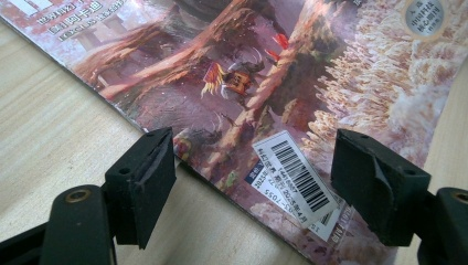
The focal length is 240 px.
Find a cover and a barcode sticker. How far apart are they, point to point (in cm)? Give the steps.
Cover: at (254, 73), depth ~ 14.8 cm
Barcode sticker: at (307, 195), depth ~ 11.8 cm
Difference in the image plane ~ 7.2 cm
Depth difference = 14.8 - 11.8 = 3.0 cm
Total distance = sqrt(difference in the image plane**2 + depth difference**2) = sqrt(7.2**2 + 3.0**2) = 7.8 cm
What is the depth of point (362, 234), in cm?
11.2
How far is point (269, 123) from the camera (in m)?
0.134
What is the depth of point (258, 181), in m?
0.118
